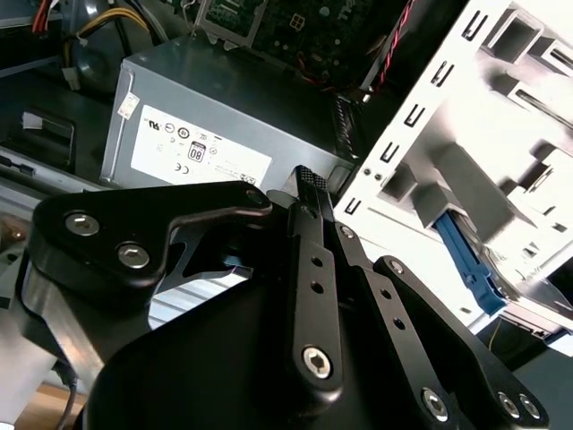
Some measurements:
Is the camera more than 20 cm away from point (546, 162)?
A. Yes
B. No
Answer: A
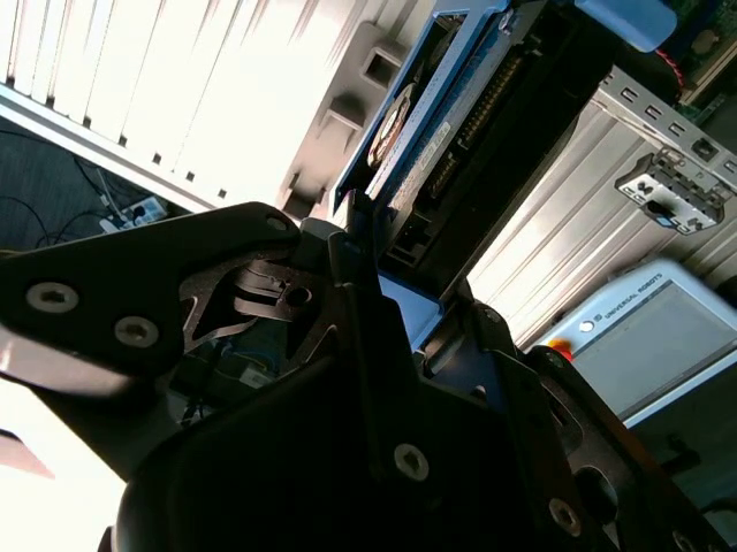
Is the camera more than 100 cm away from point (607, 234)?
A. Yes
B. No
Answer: B
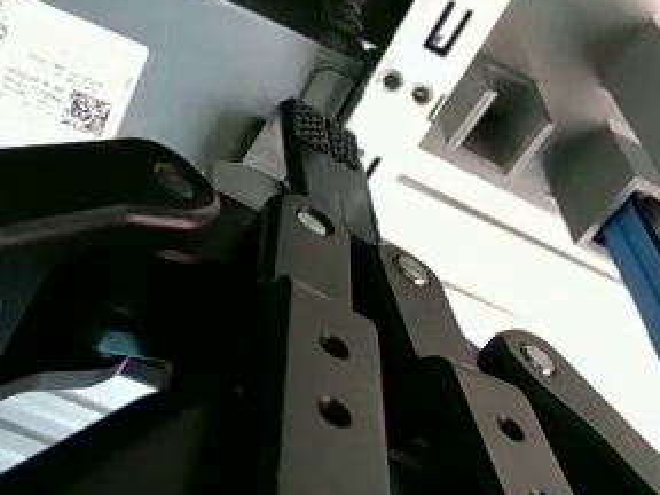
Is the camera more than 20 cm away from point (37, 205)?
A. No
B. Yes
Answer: A
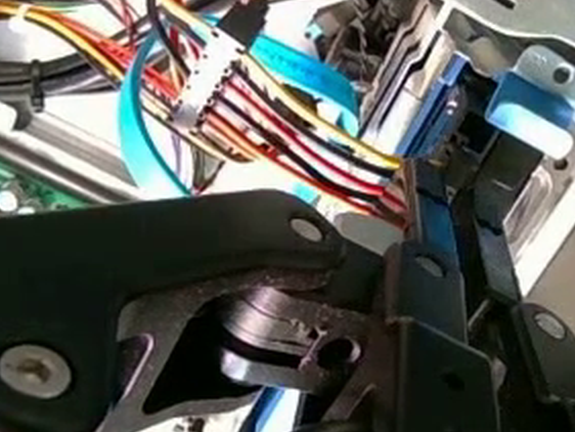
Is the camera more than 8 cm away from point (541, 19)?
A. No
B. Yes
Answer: B
